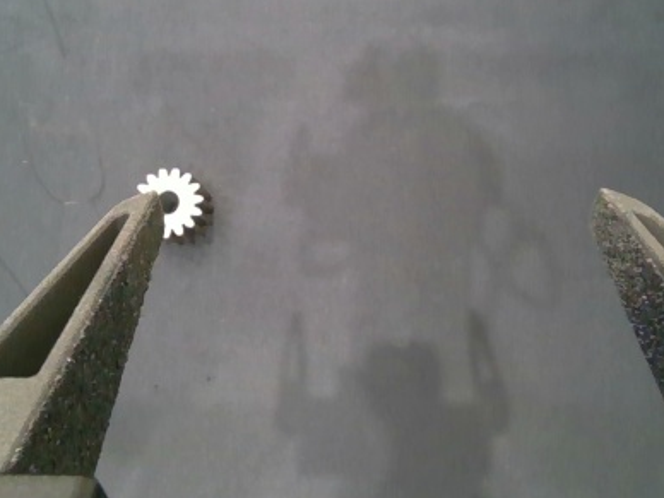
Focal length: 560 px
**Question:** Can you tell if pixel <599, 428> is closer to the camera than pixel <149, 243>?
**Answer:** no

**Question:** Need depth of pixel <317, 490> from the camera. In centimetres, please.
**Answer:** Pixel <317, 490> sits about 32cm away.

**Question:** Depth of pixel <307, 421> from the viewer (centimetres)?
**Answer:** Depth: 33cm.

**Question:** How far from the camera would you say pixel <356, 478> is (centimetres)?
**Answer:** Approximately 32cm.

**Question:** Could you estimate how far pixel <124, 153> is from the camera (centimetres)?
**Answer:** The depth is 36cm.

